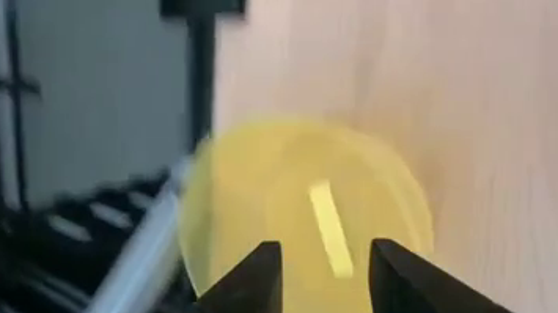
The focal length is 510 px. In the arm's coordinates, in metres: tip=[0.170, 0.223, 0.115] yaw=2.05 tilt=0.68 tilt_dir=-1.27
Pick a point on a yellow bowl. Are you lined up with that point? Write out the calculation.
Yellow bowl: pixel (304, 186)
Spot straight below the gripper: (489, 163)
Gap right in the image ≈ -0.084 m
Gap up in the image ≈ -0.022 m
Image right, in the arm's axes = (cos(yaw), sin(yaw)) = (cos(2.05), sin(2.05)) = (-0.461, 0.887)
Image up, in the arm's axes = (-sin(yaw), cos(yaw)) = (-0.887, -0.461)
Move = gap right * image right + gap up * image up = -0.084 * (-0.461, 0.887) + (-0.022) * (-0.887, -0.461) = (0.058, -0.064) m
New position = tip + move = (0.170, 0.223) + (0.058, -0.064) = (0.228, 0.159) m
Distance to move = sqrt(0.058^2 + (-0.064)^2) = 0.086 m
Lined up (within 0.02 m)? 0.086 >= 0.02, so no
